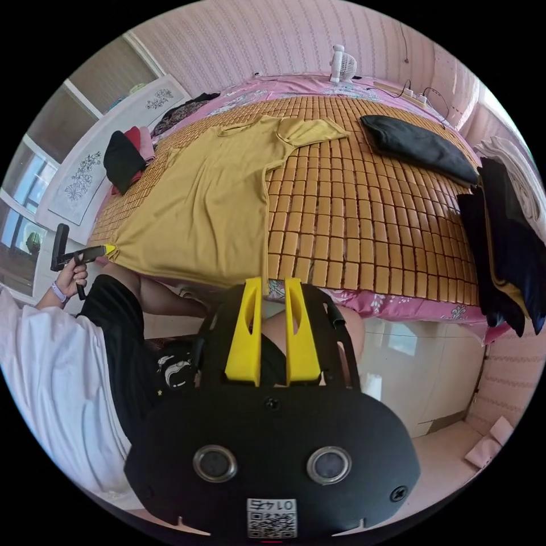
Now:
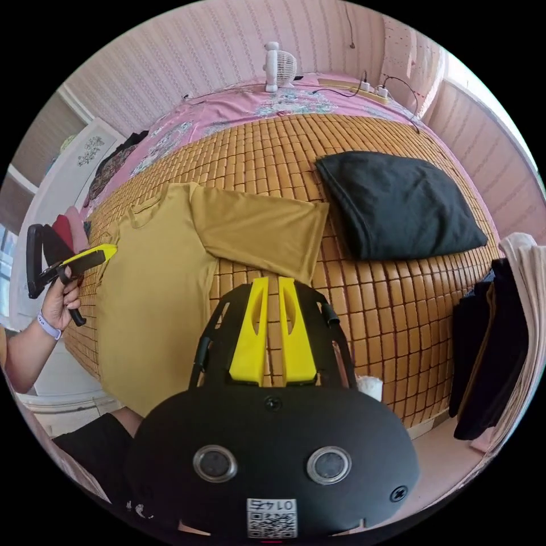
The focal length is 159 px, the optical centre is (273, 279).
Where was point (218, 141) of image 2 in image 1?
[291, 101]
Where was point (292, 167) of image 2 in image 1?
[344, 118]
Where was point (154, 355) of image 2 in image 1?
[211, 195]
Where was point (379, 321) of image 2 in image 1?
[401, 187]
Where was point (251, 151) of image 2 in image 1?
[317, 108]
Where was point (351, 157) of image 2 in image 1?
[383, 117]
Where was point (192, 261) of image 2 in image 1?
[269, 144]
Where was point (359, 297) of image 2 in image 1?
[385, 170]
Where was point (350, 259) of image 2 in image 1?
[379, 155]
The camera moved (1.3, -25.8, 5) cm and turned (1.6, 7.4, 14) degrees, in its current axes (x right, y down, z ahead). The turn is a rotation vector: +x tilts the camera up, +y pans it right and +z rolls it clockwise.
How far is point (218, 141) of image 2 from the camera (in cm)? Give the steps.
Match in image 1: (291, 101)
Lens distortion: too large to triangulate
Depth: about 32.7 cm
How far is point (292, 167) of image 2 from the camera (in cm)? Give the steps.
Match in image 1: (344, 118)
Lens distortion: too large to triangulate
Depth: about 25.8 cm
